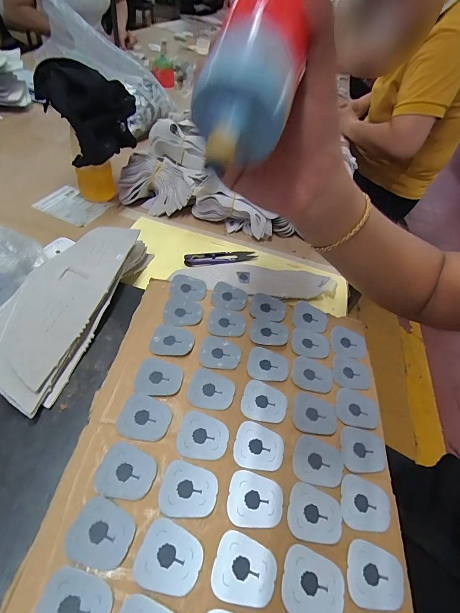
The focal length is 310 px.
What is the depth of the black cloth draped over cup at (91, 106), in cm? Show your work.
Edge pixels: (77, 61), (77, 168)
True span: about 13.7 cm
Span in the image = 168 - 61 = 107 px
Distance from the camera = focal length * true span / span in the image = 310 * 13.7 / 107 = 39.7 cm
